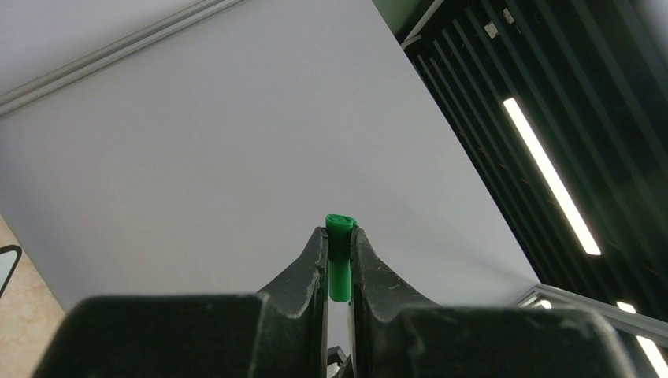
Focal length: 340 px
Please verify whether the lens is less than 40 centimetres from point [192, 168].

Nope.

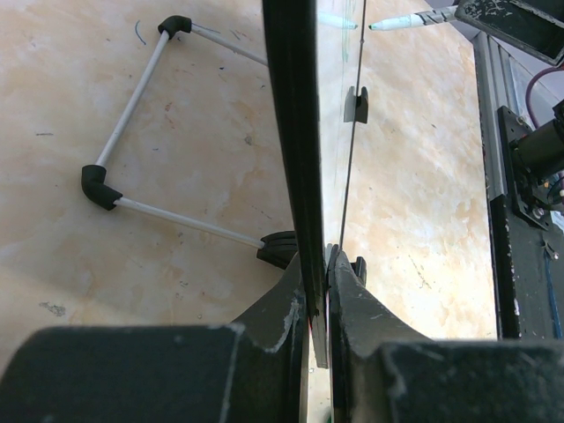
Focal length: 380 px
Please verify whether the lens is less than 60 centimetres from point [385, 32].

Yep.

